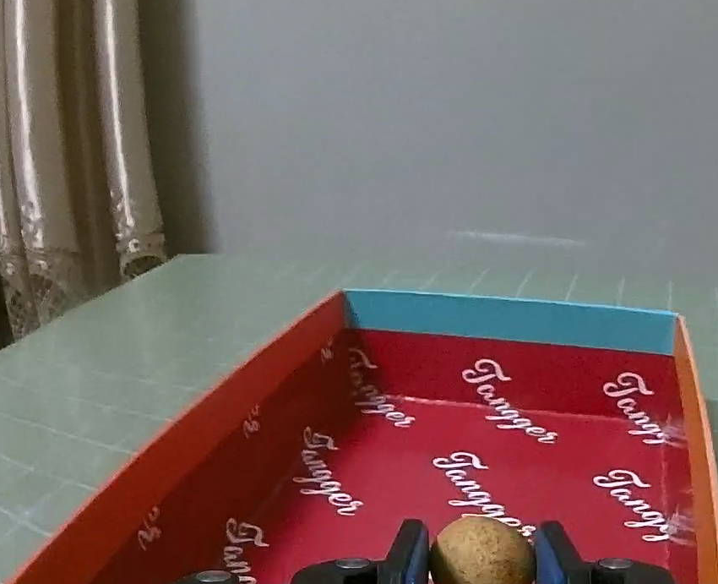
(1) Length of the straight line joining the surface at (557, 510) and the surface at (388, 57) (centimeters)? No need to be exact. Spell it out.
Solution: forty-eight centimetres
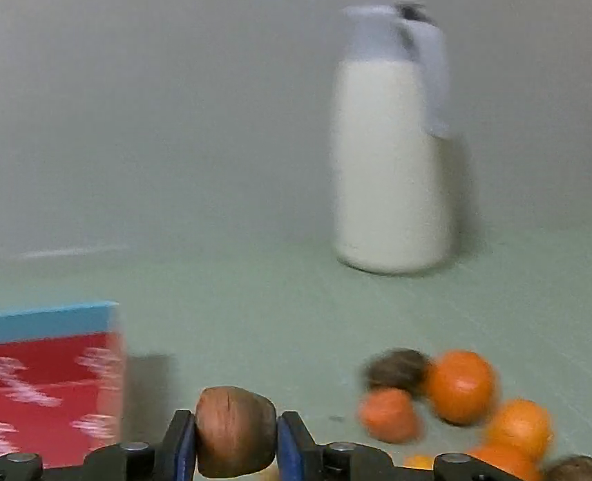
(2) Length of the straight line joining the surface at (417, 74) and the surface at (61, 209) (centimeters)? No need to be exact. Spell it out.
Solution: forty-two centimetres
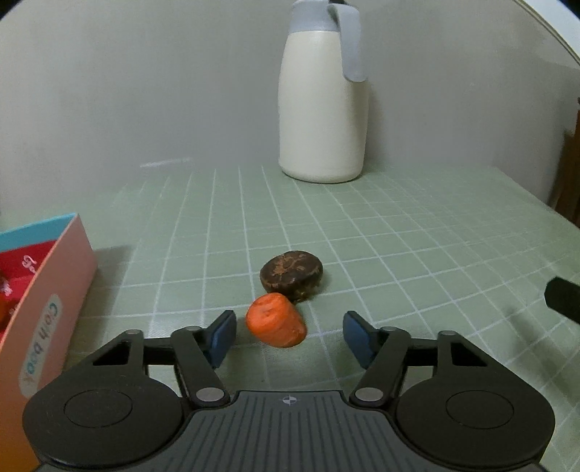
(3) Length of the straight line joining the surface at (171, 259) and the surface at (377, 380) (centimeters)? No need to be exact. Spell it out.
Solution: twenty-one centimetres
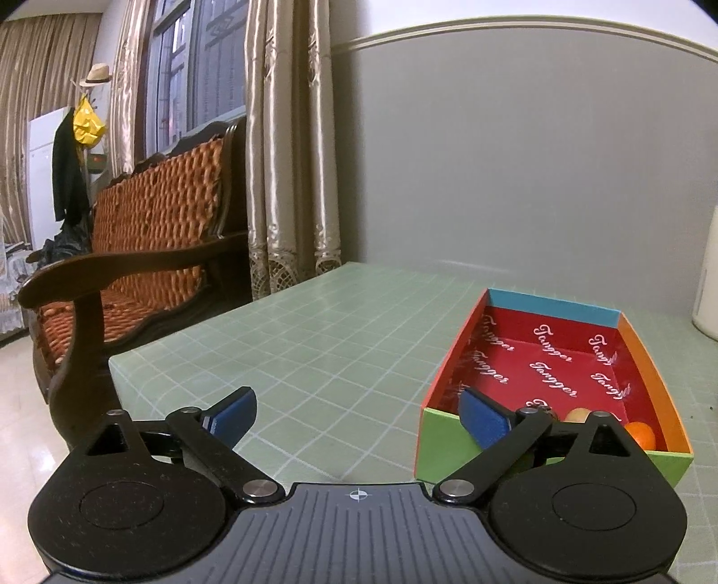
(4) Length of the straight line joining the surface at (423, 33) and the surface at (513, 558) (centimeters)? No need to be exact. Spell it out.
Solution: eighty-two centimetres
